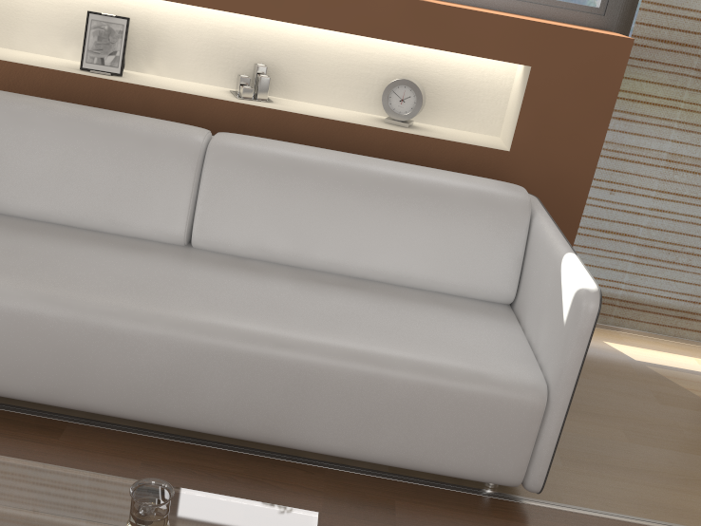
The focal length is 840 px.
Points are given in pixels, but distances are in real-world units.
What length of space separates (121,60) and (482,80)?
139cm

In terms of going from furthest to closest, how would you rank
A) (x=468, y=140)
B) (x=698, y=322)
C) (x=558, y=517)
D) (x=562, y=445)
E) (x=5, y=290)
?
1. (x=698, y=322)
2. (x=468, y=140)
3. (x=562, y=445)
4. (x=558, y=517)
5. (x=5, y=290)

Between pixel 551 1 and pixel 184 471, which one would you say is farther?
pixel 551 1

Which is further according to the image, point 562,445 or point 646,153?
point 646,153

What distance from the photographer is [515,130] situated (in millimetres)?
3135

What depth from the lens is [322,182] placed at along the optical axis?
104 inches

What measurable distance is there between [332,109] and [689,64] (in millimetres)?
1319

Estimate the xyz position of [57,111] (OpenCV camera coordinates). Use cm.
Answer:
(-93, -48, 264)

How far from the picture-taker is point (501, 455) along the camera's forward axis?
7.32 ft

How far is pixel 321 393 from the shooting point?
85.6 inches

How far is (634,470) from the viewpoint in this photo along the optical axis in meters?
2.62

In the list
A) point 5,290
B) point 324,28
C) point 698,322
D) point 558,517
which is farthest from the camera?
point 698,322

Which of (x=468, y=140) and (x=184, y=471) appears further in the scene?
(x=468, y=140)

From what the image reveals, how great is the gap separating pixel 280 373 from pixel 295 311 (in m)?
0.22

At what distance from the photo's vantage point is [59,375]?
2.17 meters

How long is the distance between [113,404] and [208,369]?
282mm

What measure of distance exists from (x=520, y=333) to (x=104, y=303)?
1.19m

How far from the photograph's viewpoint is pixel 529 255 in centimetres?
264

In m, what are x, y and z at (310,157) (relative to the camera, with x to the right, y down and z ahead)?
(-0.13, -0.34, 2.67)

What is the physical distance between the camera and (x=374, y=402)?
2181 millimetres

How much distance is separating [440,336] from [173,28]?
5.68 feet

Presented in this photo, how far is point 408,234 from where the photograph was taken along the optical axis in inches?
104

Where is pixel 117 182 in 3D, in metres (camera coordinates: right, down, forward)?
(-0.73, -0.25, 2.61)
